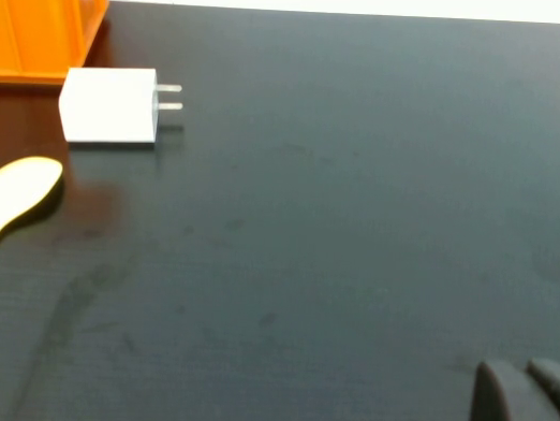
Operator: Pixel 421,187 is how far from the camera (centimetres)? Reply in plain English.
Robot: Measured from the camera, pixel 421,187 is 37.0 centimetres away.
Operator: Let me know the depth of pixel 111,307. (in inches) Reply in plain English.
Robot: The z-distance from the camera to pixel 111,307 is 11.3 inches.
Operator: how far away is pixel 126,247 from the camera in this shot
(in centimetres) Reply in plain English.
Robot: The distance between the lens and pixel 126,247 is 31.9 centimetres.
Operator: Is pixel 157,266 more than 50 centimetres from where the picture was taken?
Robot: no
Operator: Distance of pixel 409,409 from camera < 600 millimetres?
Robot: yes
